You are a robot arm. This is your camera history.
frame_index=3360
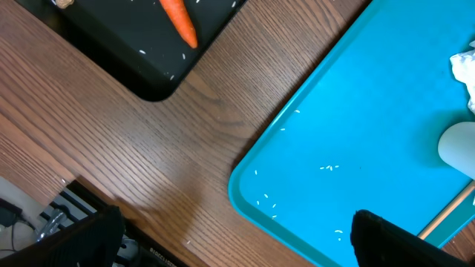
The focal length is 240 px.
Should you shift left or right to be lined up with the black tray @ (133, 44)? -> left
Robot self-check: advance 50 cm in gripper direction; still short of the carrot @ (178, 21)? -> no
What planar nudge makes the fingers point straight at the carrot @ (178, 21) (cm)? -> left: 6.0 cm, up: 6.8 cm
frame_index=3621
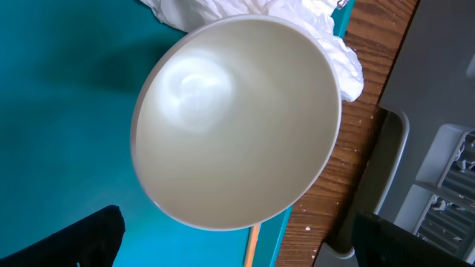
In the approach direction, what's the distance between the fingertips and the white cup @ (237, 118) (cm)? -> 5.1 cm
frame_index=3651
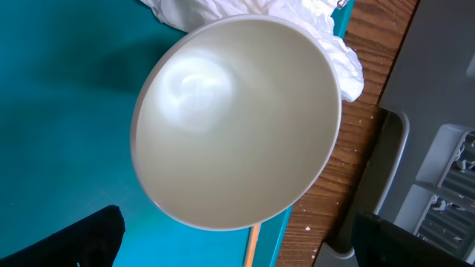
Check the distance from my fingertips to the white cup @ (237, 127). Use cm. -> 5.2 cm
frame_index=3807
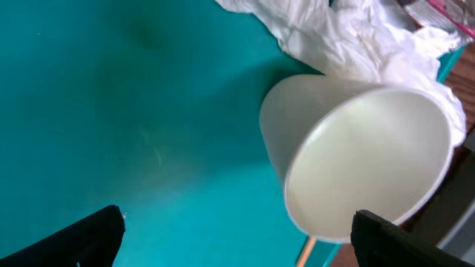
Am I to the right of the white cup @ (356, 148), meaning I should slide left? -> no
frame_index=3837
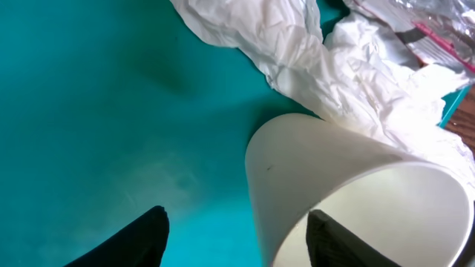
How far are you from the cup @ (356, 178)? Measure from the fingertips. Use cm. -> 4.9 cm
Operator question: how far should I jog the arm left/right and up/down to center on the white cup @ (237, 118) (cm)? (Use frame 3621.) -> right: 0.1 cm, up: 2.2 cm
